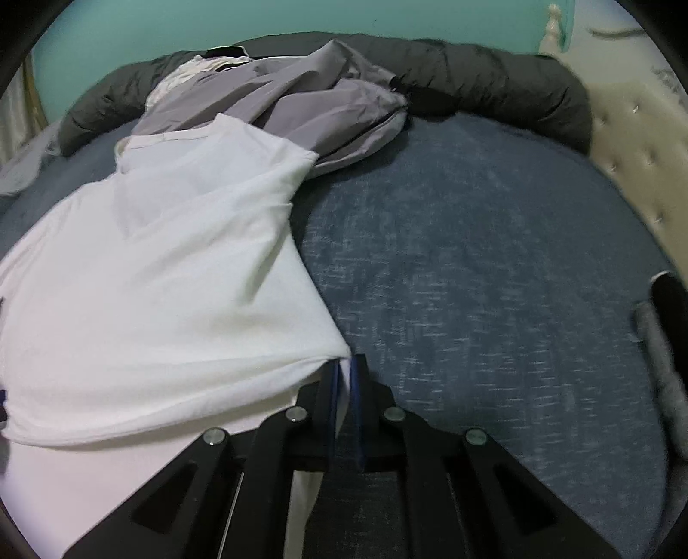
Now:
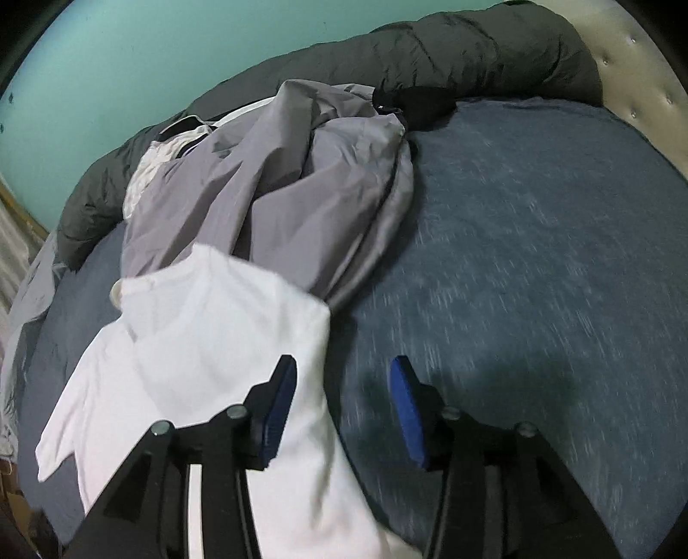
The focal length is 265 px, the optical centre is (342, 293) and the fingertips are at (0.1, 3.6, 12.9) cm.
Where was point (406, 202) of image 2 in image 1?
[392, 135]
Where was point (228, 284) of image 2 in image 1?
[241, 140]
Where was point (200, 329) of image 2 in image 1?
[200, 165]
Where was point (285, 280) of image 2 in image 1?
[288, 142]
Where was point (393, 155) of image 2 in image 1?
[392, 109]
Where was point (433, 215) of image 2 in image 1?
[409, 156]
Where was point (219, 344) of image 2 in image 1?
[215, 171]
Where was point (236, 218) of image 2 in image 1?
[258, 108]
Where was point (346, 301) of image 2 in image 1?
[328, 171]
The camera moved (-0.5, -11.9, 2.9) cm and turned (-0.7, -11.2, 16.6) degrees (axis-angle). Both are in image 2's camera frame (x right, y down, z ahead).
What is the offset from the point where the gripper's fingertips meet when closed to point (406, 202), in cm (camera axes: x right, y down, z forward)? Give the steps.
Same point in image 1: (392, 135)
Lens distortion: too large to triangulate
Depth ≈ 22.2 cm
Right of the camera ≈ 5.7 cm
Down from the camera ≈ -8.2 cm
Offset = (right, down, depth) - fingertips = (5.7, -8.2, 22.2) - (0.1, 3.6, 12.9) = (5.6, -11.8, 9.3) cm
Between the fingers? no
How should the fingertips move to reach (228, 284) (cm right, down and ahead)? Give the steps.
Same point in image 1: (241, 140)
Lens distortion: too large to triangulate
Depth ≈ 20.4 cm
Right of the camera ≈ -9.4 cm
Down from the camera ≈ -0.8 cm
Offset = (right, down, depth) - fingertips = (-9.4, -0.8, 20.4) - (0.1, 3.6, 12.9) = (-9.5, -4.4, 7.5) cm
Between the fingers? no
